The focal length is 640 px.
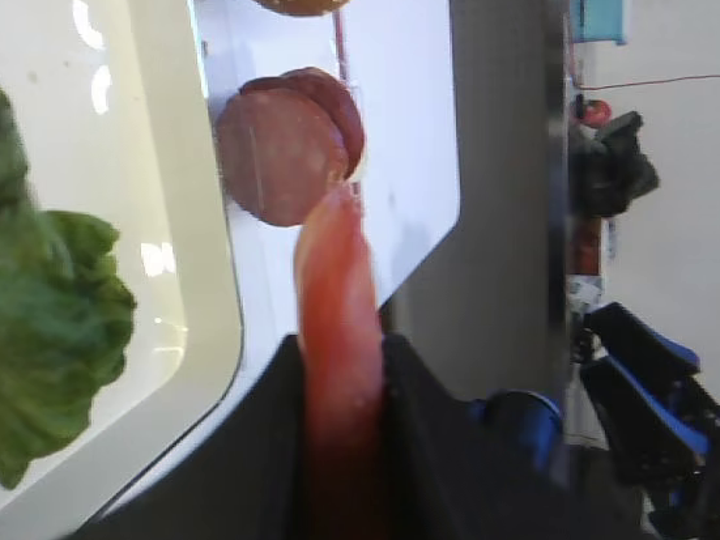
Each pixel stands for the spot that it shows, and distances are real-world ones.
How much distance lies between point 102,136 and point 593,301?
4.904 ft

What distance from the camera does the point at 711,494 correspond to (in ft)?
1.18

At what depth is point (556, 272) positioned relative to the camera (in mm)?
1443

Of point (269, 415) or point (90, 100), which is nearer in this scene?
point (269, 415)

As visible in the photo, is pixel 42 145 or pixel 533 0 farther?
pixel 533 0

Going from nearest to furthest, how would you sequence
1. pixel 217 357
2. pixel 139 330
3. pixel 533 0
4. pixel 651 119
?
pixel 139 330
pixel 217 357
pixel 533 0
pixel 651 119

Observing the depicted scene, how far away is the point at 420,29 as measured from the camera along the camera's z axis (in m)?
0.57

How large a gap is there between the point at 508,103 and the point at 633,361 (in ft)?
3.24

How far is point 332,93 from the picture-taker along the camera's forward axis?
0.933 feet

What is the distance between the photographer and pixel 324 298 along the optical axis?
0.10 metres

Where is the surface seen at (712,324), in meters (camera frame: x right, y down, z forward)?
(0.961, 0.147, 1.803)

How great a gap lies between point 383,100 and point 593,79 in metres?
1.36

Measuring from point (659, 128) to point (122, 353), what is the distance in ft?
5.70

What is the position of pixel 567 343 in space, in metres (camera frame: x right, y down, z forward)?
(0.482, 0.169, 1.522)

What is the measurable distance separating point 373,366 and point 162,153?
196 millimetres

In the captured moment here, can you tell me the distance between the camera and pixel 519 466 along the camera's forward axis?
0.08 metres

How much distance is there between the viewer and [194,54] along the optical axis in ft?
0.82

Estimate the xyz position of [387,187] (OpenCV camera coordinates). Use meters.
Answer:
(0.022, -0.067, 0.517)

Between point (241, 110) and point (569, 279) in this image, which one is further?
point (569, 279)

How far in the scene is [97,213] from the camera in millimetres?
240

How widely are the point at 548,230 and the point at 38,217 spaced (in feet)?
4.41

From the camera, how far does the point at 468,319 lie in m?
1.54

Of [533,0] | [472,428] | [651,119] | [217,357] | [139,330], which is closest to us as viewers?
[472,428]
